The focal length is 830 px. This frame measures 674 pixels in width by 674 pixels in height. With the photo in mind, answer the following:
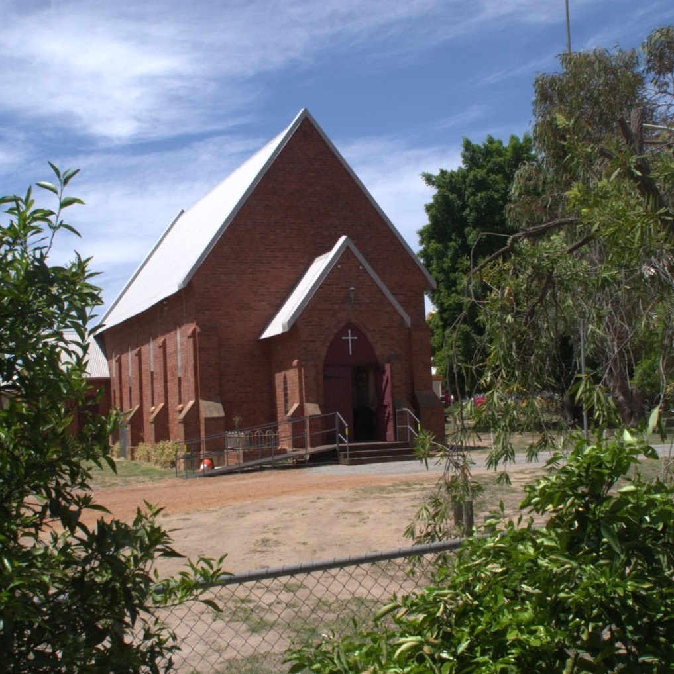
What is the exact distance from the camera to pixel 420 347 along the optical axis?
28625mm

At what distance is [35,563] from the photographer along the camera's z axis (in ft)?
9.85

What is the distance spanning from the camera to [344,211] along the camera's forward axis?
98.5 feet

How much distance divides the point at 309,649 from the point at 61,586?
3.95ft

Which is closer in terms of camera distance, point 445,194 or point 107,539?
point 107,539

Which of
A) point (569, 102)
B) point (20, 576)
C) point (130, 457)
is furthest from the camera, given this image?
point (130, 457)

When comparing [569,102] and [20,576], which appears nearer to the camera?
[20,576]

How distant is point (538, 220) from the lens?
26.0 meters

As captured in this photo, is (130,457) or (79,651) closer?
(79,651)

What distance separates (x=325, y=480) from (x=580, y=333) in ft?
41.5

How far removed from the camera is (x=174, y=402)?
1196 inches

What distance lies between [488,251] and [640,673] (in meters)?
39.7

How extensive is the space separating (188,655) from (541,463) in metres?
16.0

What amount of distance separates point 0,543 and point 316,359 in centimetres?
2300

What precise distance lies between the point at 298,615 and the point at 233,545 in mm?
3866

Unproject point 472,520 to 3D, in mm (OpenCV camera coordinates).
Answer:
(1196, 1621, 7305)

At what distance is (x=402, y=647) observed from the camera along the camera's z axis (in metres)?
3.27

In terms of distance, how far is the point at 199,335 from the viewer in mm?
27156

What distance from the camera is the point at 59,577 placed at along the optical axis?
3.05 meters

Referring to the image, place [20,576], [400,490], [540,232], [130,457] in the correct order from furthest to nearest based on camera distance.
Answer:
[130,457] → [400,490] → [540,232] → [20,576]

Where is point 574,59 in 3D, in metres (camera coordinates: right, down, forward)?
(6.66, -7.81, 23.19)

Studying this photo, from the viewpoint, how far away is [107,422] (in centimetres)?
311

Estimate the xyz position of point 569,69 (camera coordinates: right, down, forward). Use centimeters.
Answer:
(646, -744, 2292)
